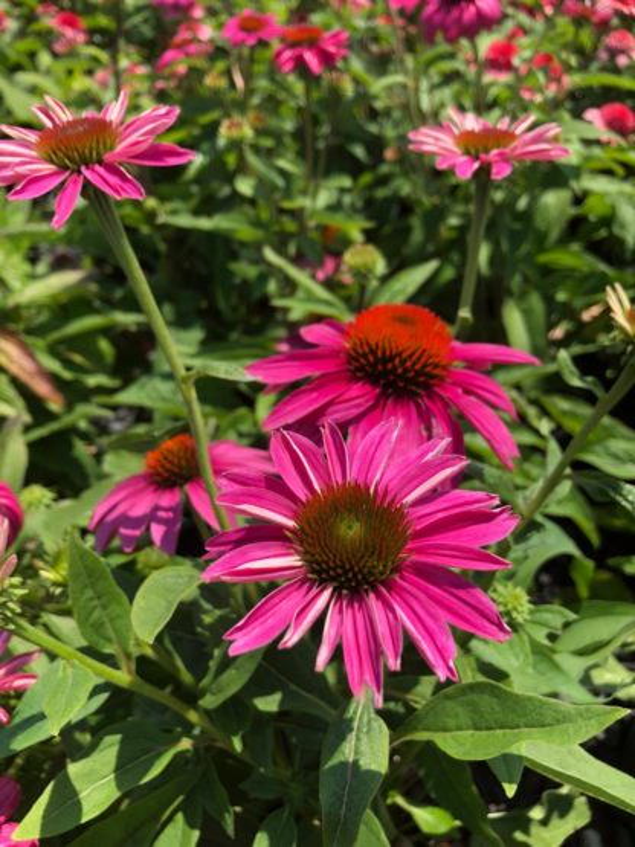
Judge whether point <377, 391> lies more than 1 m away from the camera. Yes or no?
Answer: No.
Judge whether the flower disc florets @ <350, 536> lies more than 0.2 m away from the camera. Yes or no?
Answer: Yes.
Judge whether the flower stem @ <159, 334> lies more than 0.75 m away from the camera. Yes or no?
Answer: No.
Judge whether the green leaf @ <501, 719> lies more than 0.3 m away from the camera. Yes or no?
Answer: Yes.
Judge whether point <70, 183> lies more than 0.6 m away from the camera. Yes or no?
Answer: No.
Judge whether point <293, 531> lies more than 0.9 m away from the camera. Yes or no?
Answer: No.
